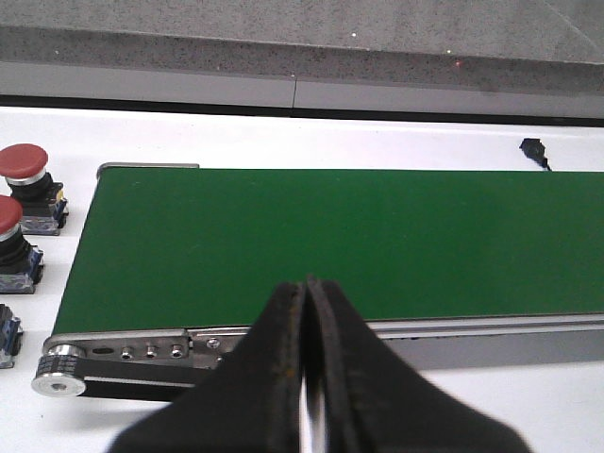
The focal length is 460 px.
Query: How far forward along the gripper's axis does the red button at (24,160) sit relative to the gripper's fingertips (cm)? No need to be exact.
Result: 26
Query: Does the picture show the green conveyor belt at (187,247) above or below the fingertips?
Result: above
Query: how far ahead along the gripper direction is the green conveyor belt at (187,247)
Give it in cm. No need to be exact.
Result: 20
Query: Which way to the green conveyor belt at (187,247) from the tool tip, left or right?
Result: left
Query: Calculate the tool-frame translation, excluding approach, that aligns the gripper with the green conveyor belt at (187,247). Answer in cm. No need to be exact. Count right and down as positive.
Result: -8, 7
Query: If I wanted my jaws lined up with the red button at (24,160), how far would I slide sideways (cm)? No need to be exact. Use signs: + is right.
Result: -21
